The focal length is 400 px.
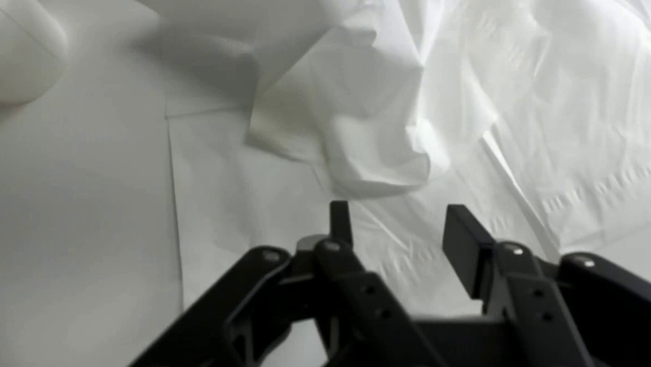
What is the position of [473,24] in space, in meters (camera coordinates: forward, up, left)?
(0.229, 0.090, -0.084)

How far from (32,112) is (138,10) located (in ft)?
0.273

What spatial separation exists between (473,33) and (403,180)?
0.093 meters

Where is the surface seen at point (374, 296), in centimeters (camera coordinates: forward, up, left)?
(9.4, -2.6, -1.1)

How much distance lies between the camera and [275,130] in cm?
22.7

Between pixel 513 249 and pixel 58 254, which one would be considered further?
pixel 58 254

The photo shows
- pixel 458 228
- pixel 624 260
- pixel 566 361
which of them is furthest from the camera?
pixel 624 260

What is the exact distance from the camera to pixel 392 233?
0.216 metres

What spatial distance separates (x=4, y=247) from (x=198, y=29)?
0.516 feet

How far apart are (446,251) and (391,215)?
53mm

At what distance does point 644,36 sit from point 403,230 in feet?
0.562

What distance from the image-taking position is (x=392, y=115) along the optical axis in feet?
0.740

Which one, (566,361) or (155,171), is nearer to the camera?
(566,361)

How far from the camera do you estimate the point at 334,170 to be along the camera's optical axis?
0.730 ft

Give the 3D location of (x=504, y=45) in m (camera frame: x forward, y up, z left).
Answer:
(0.226, 0.077, -0.100)

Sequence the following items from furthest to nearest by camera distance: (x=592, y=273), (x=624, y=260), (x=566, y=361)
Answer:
1. (x=624, y=260)
2. (x=592, y=273)
3. (x=566, y=361)

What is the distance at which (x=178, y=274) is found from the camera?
0.215m

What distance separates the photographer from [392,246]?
0.215m

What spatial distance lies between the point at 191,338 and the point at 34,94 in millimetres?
208

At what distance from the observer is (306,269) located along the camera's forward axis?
0.123 metres

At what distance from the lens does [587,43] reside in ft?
0.730

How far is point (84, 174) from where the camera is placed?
0.223 meters

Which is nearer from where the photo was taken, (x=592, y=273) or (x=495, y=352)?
(x=495, y=352)
